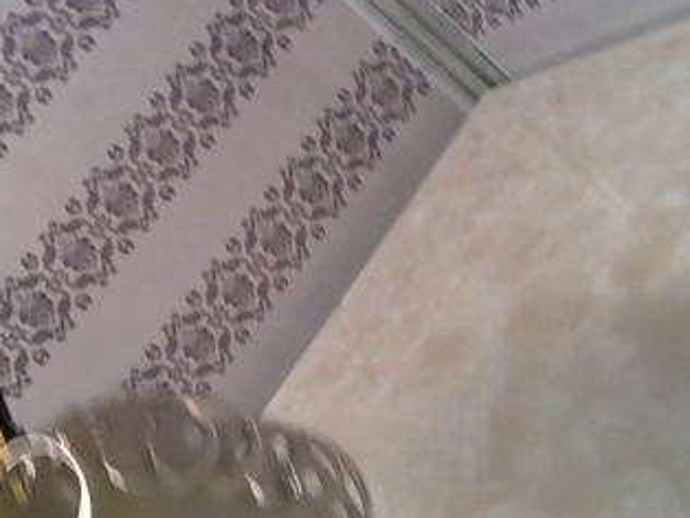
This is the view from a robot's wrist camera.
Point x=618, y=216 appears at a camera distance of 49.5 cm.
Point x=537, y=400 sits 43.9 cm from the camera.
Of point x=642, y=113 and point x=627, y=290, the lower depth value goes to point x=627, y=290.
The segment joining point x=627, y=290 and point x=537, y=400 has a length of 7.0 cm.
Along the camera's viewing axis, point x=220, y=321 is 77.7 cm out.
